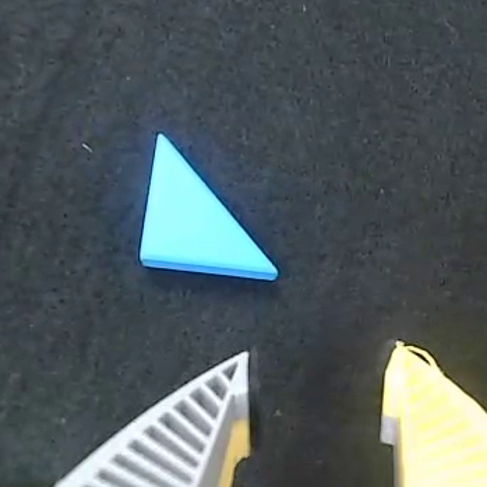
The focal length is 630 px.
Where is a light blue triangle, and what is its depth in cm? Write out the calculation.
Position in the image: (196, 221)
Edges: (145, 266), (221, 202)
Span in the image = sqrt((221 - 145)^2 + (266 - 202)^2) = 99 px
True span ≈ 2.5 cm
Depth = focal length * true span / span in the image = 630 * 2.5 / 99 = 15.9 cm
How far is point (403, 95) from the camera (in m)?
0.184
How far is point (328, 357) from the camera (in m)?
0.163
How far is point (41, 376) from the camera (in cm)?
15.3
